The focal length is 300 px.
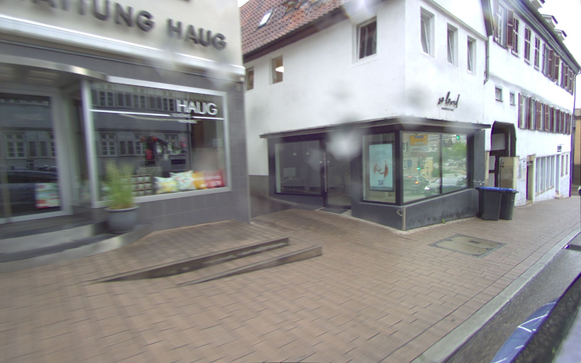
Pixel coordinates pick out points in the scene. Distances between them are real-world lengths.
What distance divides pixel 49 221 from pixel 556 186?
86.9 ft

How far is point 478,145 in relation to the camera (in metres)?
10.4

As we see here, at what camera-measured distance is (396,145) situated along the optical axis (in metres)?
7.43

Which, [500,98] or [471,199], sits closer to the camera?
[471,199]

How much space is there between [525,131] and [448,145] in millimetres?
8457

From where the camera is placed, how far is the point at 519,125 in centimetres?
1374

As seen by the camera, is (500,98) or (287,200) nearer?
(287,200)

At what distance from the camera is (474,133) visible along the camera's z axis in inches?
404

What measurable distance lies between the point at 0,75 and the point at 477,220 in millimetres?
11544

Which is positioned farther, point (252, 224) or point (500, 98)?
point (500, 98)

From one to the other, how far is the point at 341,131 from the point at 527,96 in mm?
12353

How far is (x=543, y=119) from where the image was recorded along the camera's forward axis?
1665 cm

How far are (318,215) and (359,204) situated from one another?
1157 mm

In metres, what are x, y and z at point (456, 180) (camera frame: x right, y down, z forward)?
(5.56, 0.08, 9.84)

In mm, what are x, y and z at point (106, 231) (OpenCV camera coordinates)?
(-2969, 851, 4960)

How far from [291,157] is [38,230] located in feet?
33.8

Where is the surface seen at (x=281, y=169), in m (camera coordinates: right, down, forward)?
(-0.22, -0.40, 14.25)

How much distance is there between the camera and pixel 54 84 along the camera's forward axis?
17.7 ft

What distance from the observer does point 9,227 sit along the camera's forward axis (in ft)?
15.3

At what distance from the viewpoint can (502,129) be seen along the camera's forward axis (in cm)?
1434

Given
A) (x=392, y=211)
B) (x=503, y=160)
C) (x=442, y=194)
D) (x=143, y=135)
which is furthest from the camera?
(x=503, y=160)

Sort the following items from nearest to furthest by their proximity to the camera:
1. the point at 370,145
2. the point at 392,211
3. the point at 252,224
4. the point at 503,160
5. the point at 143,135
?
the point at 252,224, the point at 392,211, the point at 143,135, the point at 370,145, the point at 503,160

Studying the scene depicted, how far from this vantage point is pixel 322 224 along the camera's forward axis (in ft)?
24.5
